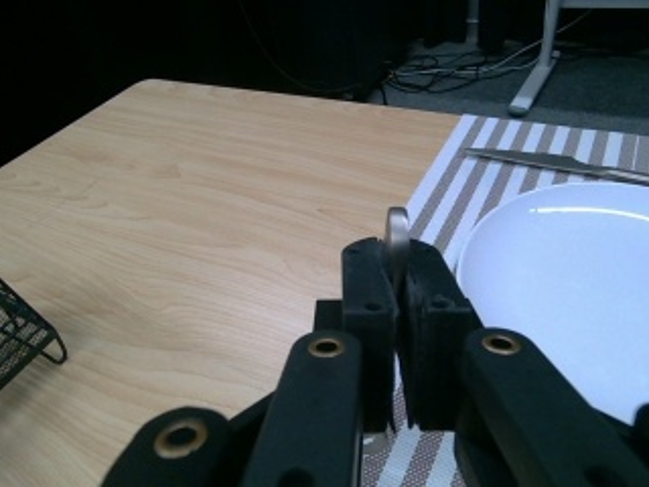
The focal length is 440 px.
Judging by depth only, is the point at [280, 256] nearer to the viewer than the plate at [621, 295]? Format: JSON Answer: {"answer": false}
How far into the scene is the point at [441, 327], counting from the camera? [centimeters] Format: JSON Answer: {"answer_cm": 7.4}
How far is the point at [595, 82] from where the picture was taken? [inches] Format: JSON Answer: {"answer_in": 62.5}
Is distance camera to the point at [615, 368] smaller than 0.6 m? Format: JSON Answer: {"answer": true}
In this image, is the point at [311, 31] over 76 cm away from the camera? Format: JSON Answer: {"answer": true}
